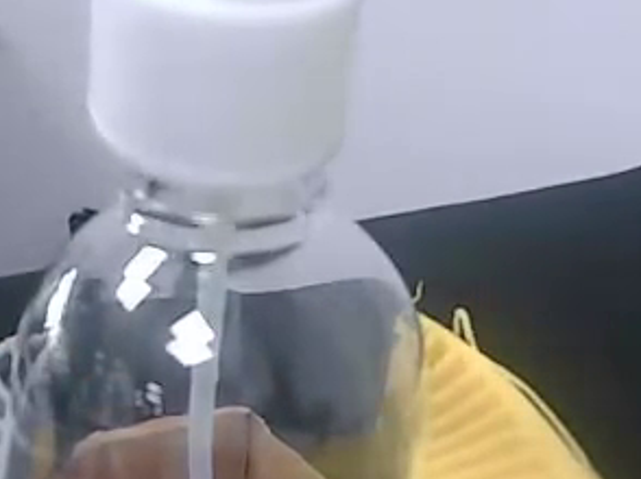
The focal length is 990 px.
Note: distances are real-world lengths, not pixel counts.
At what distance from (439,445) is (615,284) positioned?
0.487 metres

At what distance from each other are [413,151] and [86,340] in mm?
1059

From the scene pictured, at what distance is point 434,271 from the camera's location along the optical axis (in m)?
0.562

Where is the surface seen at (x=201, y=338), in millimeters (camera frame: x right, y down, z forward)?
(-11, 10, 95)

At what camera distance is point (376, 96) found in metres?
1.169

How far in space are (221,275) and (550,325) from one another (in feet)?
1.453

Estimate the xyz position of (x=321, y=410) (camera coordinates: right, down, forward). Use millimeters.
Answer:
(0, 17, 99)

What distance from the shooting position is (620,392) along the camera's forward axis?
1.535 feet

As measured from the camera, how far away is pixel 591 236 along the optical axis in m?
0.628

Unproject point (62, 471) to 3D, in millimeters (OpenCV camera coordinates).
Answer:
(-26, 23, 99)

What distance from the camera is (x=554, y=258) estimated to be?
1.951 ft

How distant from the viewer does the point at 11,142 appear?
1763mm

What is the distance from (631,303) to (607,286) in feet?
0.066

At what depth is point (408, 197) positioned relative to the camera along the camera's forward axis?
1.162 m

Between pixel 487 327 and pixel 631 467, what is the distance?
11.1cm

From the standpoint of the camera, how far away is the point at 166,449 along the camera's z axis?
0.316 ft

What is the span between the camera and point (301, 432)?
0.322 ft
